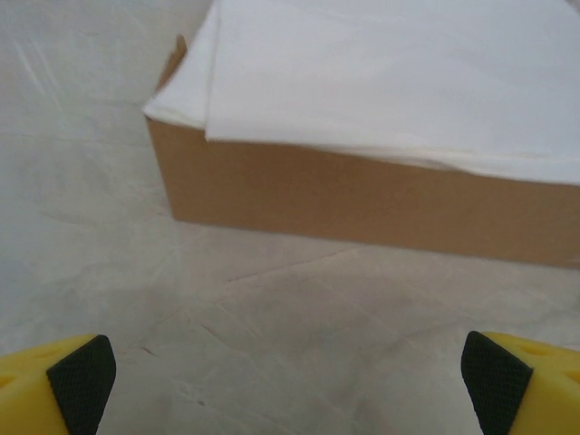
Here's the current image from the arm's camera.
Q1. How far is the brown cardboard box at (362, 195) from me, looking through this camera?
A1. 13.7 cm

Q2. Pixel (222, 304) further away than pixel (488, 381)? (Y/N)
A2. Y

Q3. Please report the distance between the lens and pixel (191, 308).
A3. 14.2 cm

